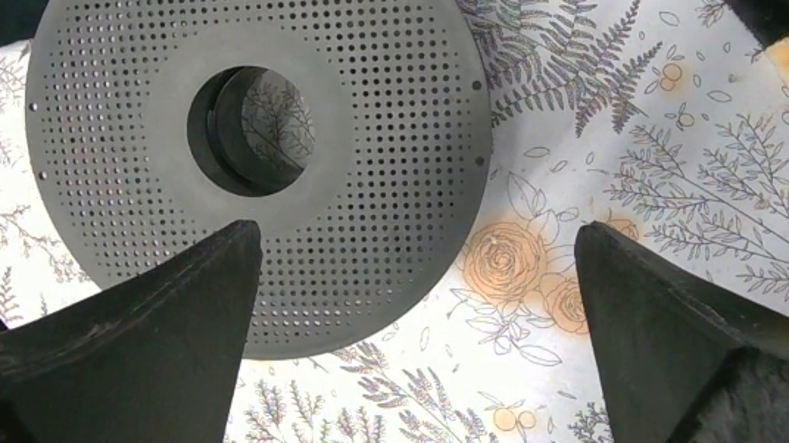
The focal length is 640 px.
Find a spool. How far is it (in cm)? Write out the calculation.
Pixel: (379, 90)
Edges: (47, 6), (474, 219)
Size in pixels = sqrt((474 - 47)^2 + (219 - 6)^2) = 477 px
Real size: about 19.7 cm
Depth = focal length * real size / size in pixels = 640 * 19.7 / 477 = 26.4 cm
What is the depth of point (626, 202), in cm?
31.0
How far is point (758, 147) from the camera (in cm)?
29.7
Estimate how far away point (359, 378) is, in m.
0.34
